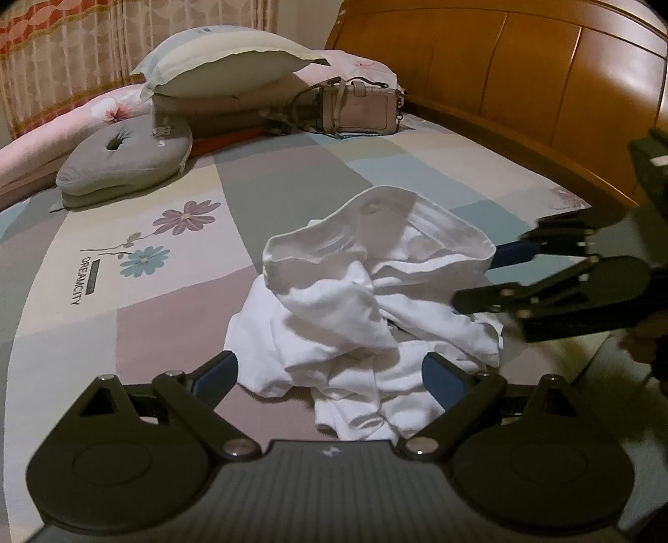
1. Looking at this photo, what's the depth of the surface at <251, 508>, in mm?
That's 41 millimetres.
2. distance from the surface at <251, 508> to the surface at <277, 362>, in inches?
approx 7.0 inches
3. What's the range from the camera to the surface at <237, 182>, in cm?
51.3 centimetres, roughly.
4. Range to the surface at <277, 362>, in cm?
I'd say 21.6 centimetres.
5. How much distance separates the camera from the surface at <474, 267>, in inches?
Approximately 8.0 inches.
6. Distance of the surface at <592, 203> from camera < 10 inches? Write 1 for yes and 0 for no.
0
